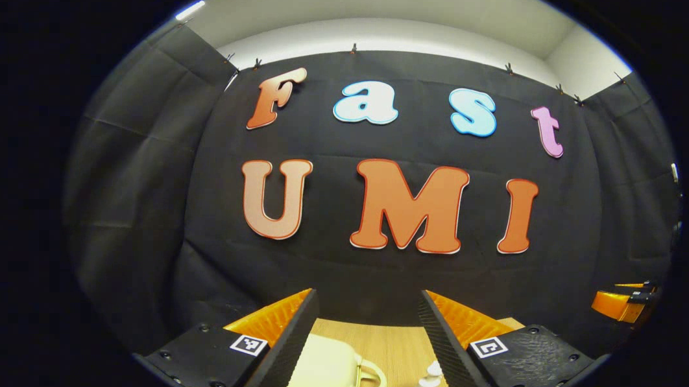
how far the spot at pixel (328,314) from the spot at pixel (320,266)
In inches, please.
10.2 inches
Now find how far the spot at pixel (333,191) is from the spot at pixel (345,102). In inches, please.
15.7 inches
distance from the spot at pixel (418,344) to the spot at pixel (416,330) in inches?
4.4 inches
What's the depth to the spot at pixel (320,266) in inches?
28.3 inches
In this picture, how far from the camera is the spot at pixel (401,110) in inches?
28.0 inches
I need to know: is the spot at pixel (345,102) over 20 inches from the camera? Write 1 for yes and 0 for no.
1
Between the spot at pixel (416,330) and the spot at pixel (418,344), which is nearer the lens?
the spot at pixel (418,344)
